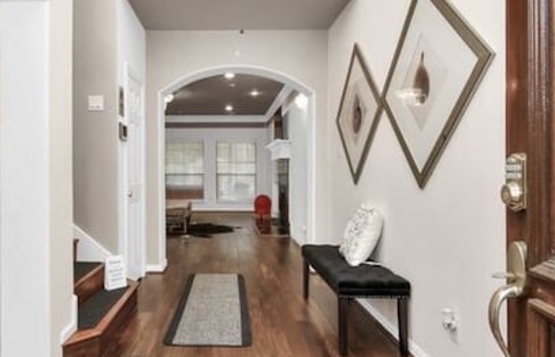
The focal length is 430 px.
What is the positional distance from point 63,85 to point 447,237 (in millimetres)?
2254

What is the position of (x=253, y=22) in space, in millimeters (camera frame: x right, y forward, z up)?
(-270, 4526, 1662)

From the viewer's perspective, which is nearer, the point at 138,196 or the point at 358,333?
the point at 358,333

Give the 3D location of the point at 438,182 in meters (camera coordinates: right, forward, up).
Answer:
(0.86, 2.48, -0.02)

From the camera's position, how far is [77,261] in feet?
11.3

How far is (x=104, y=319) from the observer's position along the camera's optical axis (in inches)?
106

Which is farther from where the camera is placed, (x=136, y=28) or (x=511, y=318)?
(x=136, y=28)

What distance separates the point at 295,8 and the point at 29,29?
2762mm

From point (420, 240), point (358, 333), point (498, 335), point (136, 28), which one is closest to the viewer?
point (498, 335)

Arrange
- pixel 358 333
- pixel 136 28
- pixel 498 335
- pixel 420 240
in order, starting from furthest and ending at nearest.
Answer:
1. pixel 136 28
2. pixel 358 333
3. pixel 420 240
4. pixel 498 335

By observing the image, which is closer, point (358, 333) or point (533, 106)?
point (533, 106)

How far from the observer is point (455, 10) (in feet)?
7.45

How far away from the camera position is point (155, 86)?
15.4ft

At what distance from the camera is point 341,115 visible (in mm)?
4381

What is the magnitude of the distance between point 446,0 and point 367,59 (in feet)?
4.21

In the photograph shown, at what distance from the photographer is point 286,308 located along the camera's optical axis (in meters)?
3.63

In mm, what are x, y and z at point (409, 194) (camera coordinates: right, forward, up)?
(818, 2867, -101)

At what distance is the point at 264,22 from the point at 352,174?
1.87 metres

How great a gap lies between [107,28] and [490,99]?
2.93m

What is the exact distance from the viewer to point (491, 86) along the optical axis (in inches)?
79.5

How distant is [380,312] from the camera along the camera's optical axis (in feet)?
11.1

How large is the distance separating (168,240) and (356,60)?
4408 mm

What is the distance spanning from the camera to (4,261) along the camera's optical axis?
2030mm
